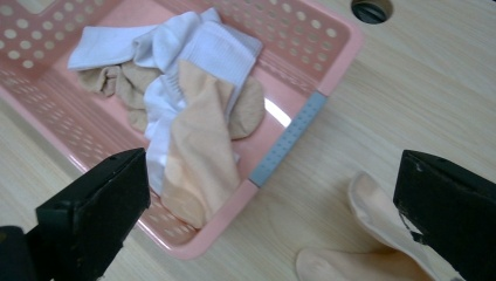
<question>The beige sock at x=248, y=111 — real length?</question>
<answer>It's about 62 millimeters long.</answer>
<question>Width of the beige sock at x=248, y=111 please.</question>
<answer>It measures about 31 millimeters.</answer>
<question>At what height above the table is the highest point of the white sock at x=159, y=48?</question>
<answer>Its top is 45 millimeters up.</answer>
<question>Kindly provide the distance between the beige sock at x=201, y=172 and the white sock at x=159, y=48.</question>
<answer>132 millimeters or so.</answer>
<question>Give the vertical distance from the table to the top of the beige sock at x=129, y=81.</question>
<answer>It reaches 28 millimeters.</answer>
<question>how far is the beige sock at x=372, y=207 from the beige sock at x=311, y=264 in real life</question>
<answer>Just about 76 millimeters.</answer>
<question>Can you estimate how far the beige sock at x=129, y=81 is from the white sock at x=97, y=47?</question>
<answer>Best guess: 65 millimeters.</answer>
